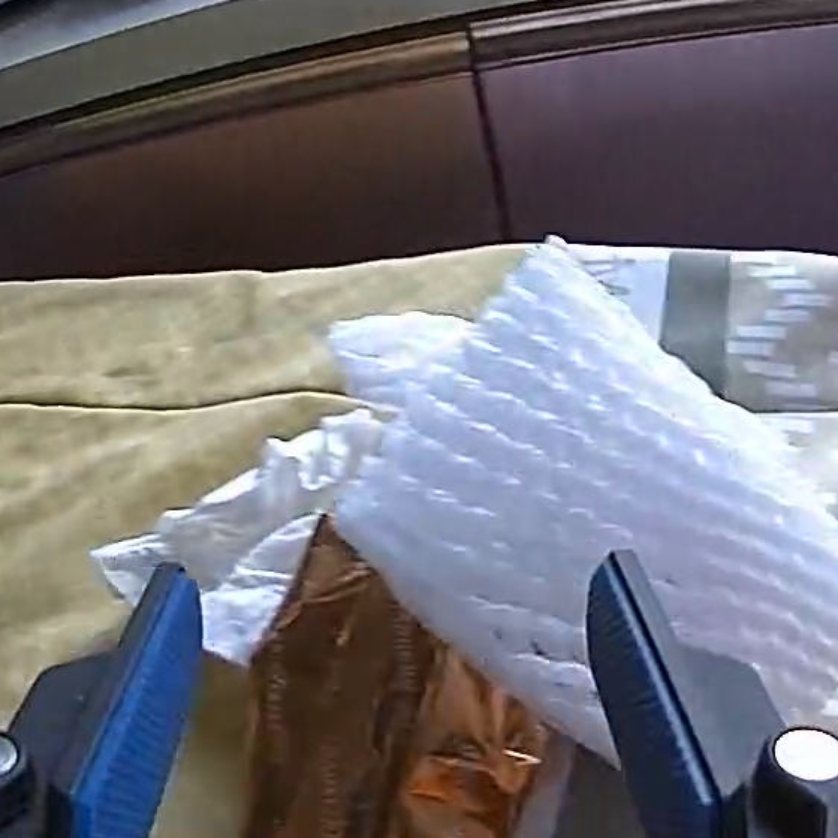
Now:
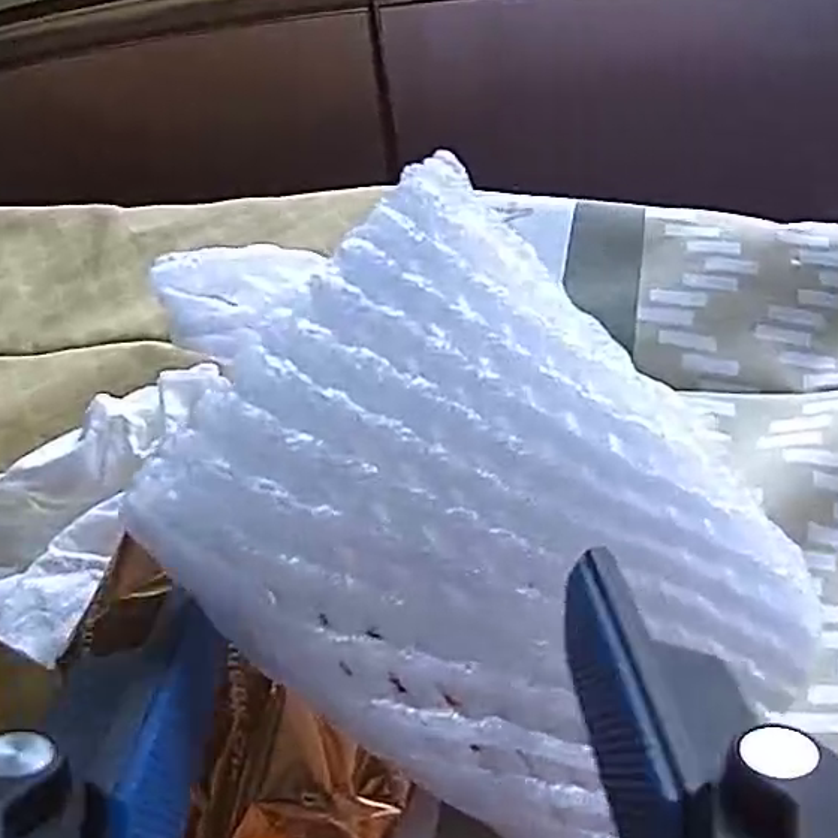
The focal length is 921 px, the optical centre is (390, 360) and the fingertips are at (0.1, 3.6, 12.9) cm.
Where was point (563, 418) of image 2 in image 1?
[657, 438]
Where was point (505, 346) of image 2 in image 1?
[610, 386]
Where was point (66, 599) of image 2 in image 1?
[254, 609]
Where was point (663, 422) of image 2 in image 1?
[740, 439]
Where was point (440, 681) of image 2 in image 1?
[569, 642]
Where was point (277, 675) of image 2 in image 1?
[449, 641]
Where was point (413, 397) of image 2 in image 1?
[543, 427]
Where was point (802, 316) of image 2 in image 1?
out of view
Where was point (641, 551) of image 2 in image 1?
[723, 541]
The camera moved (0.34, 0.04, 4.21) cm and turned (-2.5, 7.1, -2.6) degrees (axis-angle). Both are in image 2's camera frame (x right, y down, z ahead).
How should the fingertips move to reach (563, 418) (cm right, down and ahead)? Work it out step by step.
In image 1: (657, 438)
Lens distortion: too large to triangulate
Depth by eye ≈ 12.3 cm
Right of the camera = (x - centre x) × depth / focal length = (563 - 390) × 12.3 / 921 = 2.3 cm
Down from the camera = (y - centre y) × depth / focal length = (418 - 360) × 12.3 / 921 = 0.8 cm
From the fingertips = (right, down, depth) - fingertips = (2.3, 0.8, 12.3) - (0.1, 3.6, 12.9) = (2.2, -2.8, -0.6) cm
If I closed now, would that point be between the fingertips? no
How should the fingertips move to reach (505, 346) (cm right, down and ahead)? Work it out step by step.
In image 1: (610, 386)
Lens distortion: too large to triangulate
Depth by eye ≈ 12.1 cm
Right of the camera = (x - centre x) × depth / focal length = (505 - 390) × 12.1 / 921 = 1.5 cm
Down from the camera = (y - centre y) × depth / focal length = (346 - 360) × 12.1 / 921 = -0.2 cm
From the fingertips = (right, down, depth) - fingertips = (1.5, -0.2, 12.1) - (0.1, 3.6, 12.9) = (1.4, -3.8, -0.8) cm
If I closed now, would that point be between the fingertips? no
